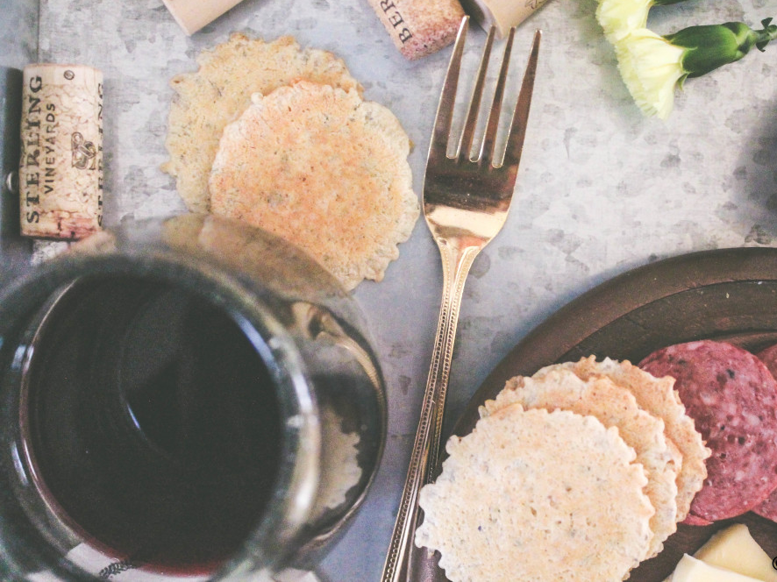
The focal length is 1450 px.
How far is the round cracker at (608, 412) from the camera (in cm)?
37.1
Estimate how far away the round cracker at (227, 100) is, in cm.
39.6
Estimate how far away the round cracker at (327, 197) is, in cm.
39.2
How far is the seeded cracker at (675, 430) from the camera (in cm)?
37.2
